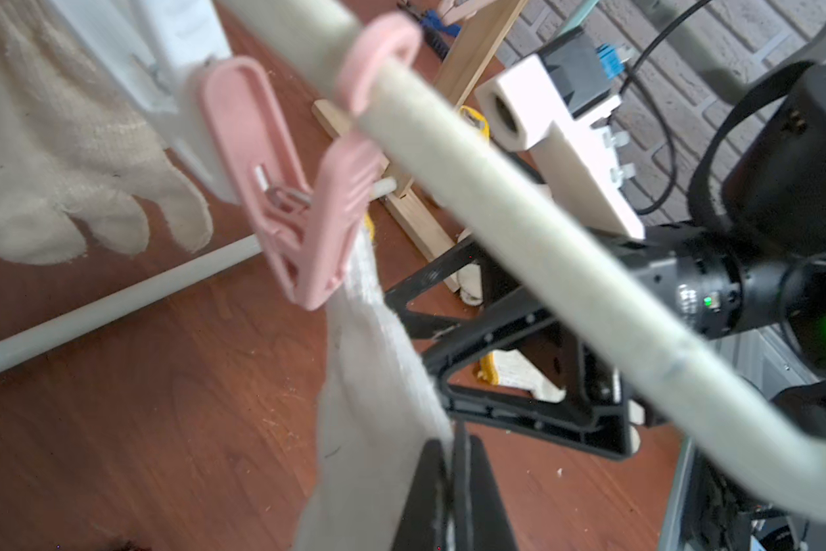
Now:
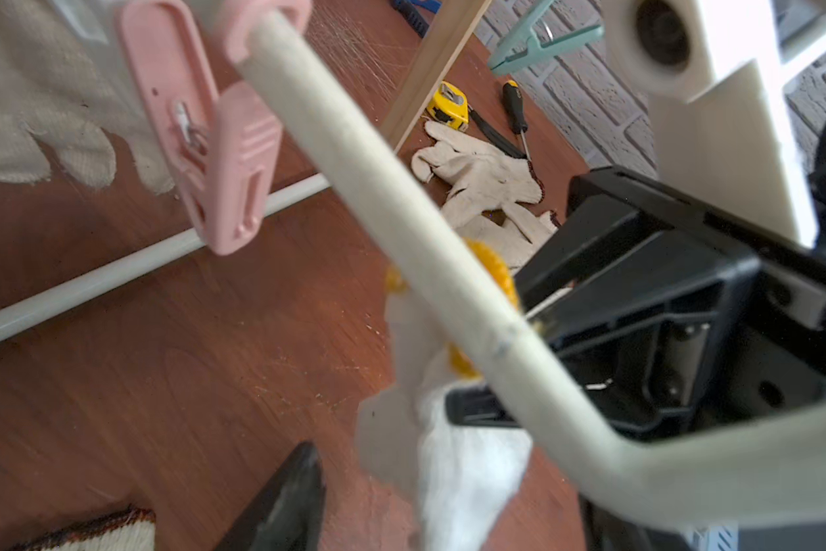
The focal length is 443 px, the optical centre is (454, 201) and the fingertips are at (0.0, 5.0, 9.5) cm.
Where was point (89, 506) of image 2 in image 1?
[87, 543]
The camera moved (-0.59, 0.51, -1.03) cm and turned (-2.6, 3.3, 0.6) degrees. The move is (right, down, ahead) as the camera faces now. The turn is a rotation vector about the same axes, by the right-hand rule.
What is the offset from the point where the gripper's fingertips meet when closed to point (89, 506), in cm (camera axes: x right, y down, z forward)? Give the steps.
Same point in image 1: (87, 543)
Lens distortion: small
Without the rotation = (87, 543) rotated by (2.6, -3.3, -0.6) degrees = (59, 532)
Parallax in x = 59 − 89 = -30 px
Pixels from centre = 59 − 454 = -395 px
Depth = (focal length × move right − pixels from centre × move ahead) ÷ parallax = (443 × (-0.59) − (-395) × (-1.03)) ÷ (-30) = (-261.37 − 406.85) ÷ (-30) = -668.22 ÷ (-30) = 22.3 cm
Right of the camera ≈ -18.5 cm
Down from the camera ≈ 14.4 cm
From the fingertips = (right, down, depth) − fingertips = (-18.5, 14.4, 22.3) − (0.0, 5.0, 9.5) = (-18.5, 9.4, 12.8) cm
Between the fingers? no
